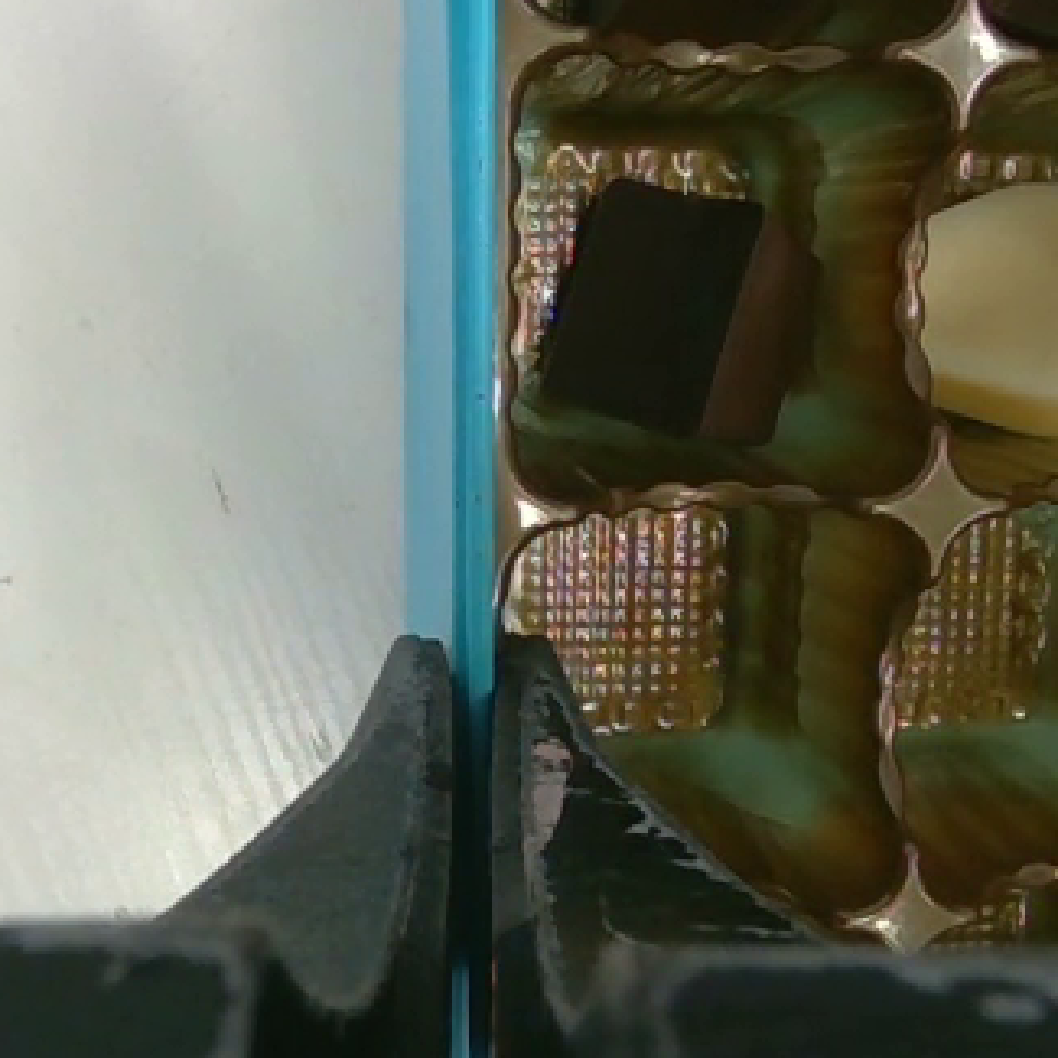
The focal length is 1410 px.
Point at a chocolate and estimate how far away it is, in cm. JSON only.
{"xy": [685, 291], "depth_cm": 19.5}
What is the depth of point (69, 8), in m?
0.233
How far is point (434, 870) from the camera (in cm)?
8.8
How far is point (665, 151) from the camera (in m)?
0.205
